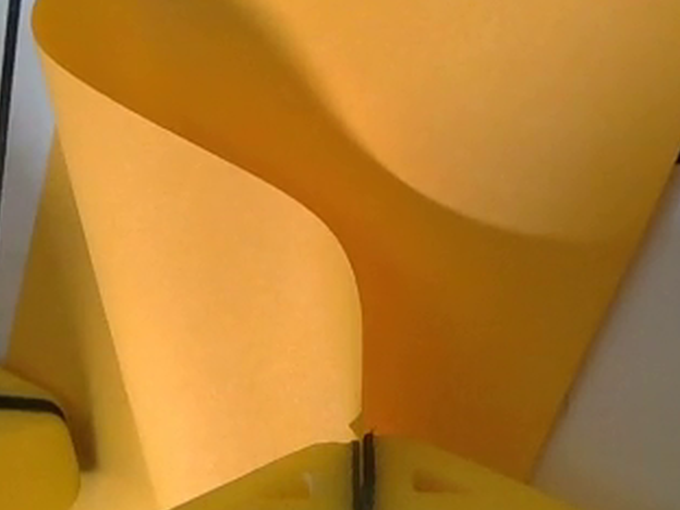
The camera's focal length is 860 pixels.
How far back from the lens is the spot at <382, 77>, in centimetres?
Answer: 10.1 centimetres
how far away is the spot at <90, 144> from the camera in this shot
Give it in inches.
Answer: 4.9 inches
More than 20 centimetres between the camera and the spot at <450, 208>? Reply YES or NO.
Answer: NO
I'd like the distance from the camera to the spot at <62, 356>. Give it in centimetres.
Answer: 15.2 centimetres
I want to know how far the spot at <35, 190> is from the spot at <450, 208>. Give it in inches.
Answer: 3.3 inches
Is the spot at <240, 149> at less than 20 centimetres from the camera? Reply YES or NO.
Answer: YES
